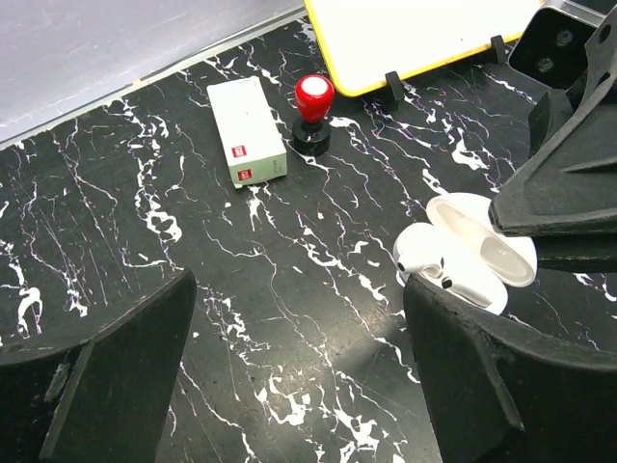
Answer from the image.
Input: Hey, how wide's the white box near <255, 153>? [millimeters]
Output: 54 millimeters
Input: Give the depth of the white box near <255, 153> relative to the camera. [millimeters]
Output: 350 millimeters
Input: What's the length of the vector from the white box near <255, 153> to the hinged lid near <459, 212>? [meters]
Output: 0.24 meters
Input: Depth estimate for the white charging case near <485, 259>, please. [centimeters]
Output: 15 centimeters
